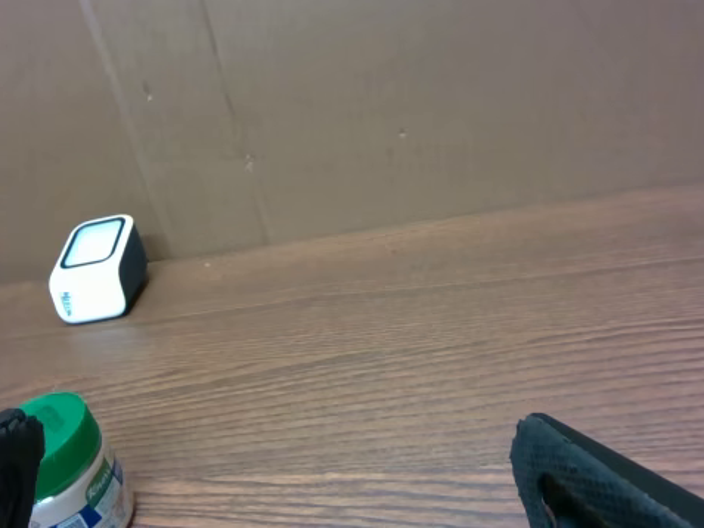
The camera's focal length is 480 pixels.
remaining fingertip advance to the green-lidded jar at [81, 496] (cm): 11.3
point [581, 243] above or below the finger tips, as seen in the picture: above
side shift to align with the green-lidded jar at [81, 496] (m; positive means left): +0.114
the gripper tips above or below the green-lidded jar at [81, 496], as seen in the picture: above
